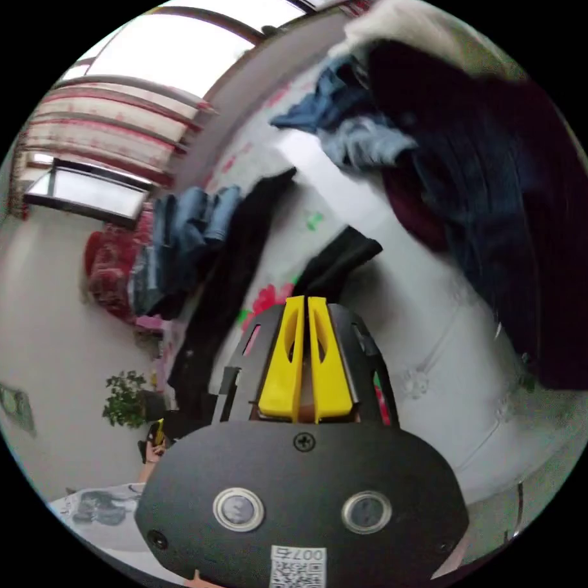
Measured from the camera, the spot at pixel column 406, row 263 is 20.1cm away.
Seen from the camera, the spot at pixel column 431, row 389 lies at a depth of 15.3cm.
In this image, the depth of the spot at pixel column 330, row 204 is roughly 30.3cm.
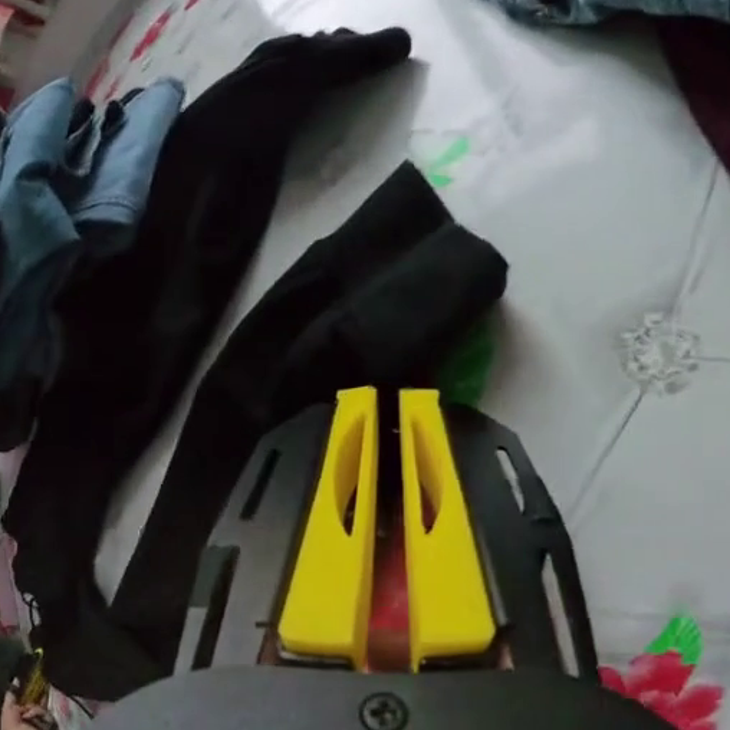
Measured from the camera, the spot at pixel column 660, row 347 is 14.5cm away.
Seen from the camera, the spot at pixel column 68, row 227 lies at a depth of 28.4cm.
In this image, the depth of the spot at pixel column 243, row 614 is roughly 5.9cm.
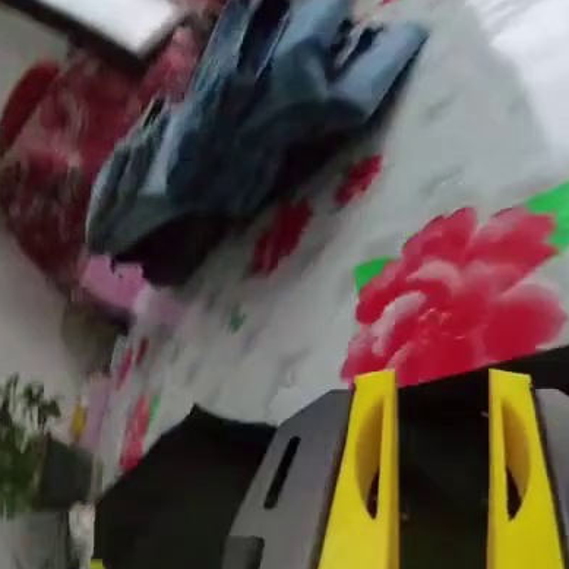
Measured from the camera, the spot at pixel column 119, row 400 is 112.5cm away.
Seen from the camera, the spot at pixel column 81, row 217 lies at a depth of 145.3cm.
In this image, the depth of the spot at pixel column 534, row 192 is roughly 27.8cm.
